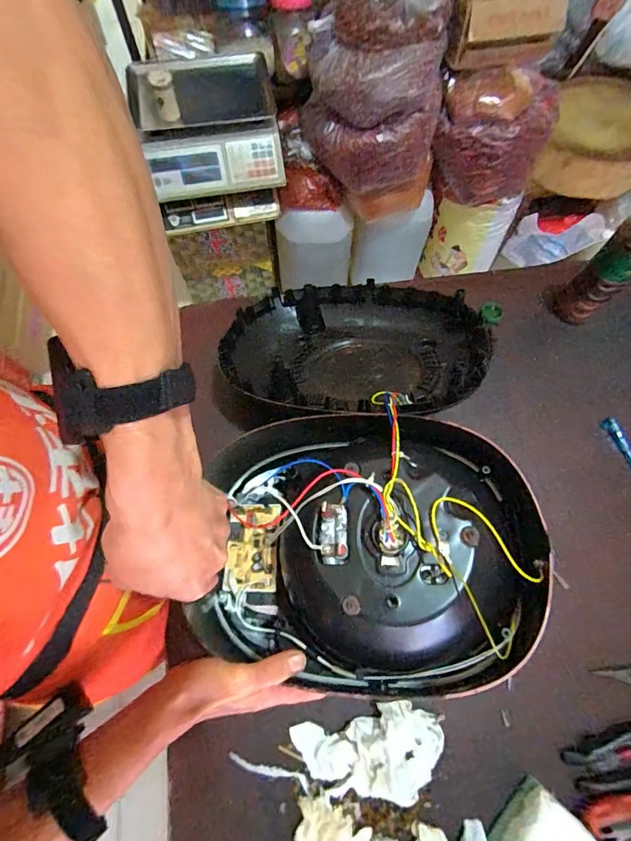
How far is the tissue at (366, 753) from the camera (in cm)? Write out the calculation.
Edges: (290, 740), (444, 740)
Real span ≈ 17.0 cm
Span in pixels = 444 − 290 = 154 px
Focal length ≈ 430 px
Depth = focal length × real span ÷ span in pixels = 430 × 17.0 ÷ 154 = 47.5 cm
